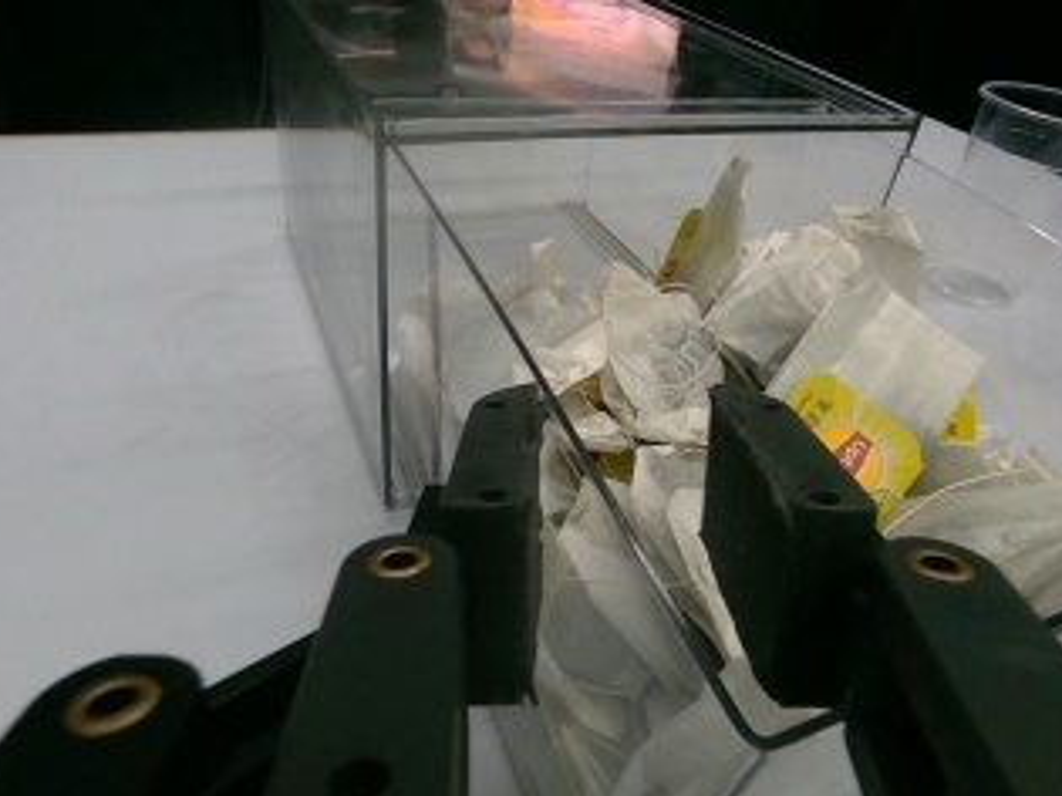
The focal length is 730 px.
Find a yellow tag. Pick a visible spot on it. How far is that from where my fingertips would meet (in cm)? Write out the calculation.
Where the fingertips would meet: at (615, 453), depth ≈ 11.4 cm
Yellow tag: at (871, 446), depth ≈ 16.7 cm
Forward = object depth - fingertip depth = 16.7 - 11.4 = 5.3 cm
Right of the fingertips ≈ 6.3 cm
Down from the fingertips ≈ 0.2 cm
Straight-line distance = sqrt(forward^2 + right^2 + down^2) = sqrt(5.3^2 + 6.3^2 + 0.2^2) = 8.2 cm
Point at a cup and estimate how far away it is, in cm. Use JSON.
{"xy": [1050, 136], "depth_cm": 31.7}
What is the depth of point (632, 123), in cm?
17.0
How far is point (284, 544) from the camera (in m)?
0.203
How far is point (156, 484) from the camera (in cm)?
21.4
